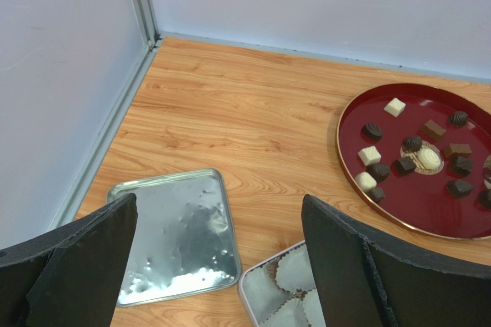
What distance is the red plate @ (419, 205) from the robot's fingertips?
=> ~441 mm
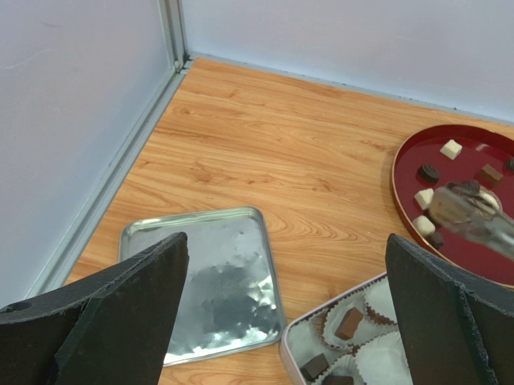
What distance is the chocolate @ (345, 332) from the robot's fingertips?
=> ~290 mm
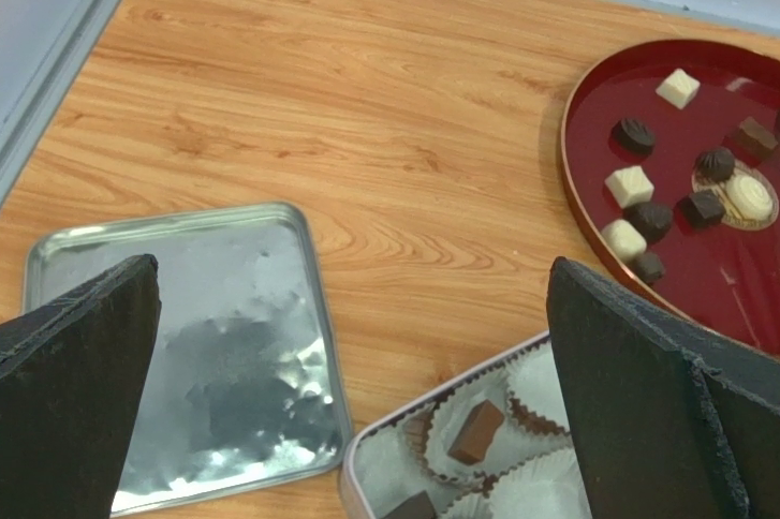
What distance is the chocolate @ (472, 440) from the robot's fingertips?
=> ~291 mm
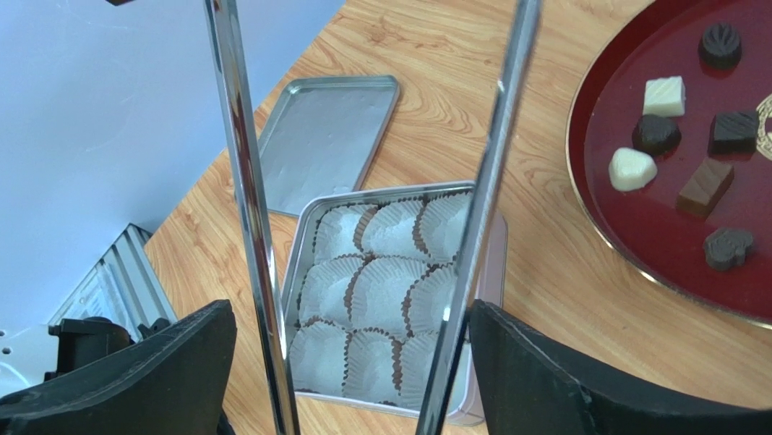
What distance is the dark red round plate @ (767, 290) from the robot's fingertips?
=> ~294 mm
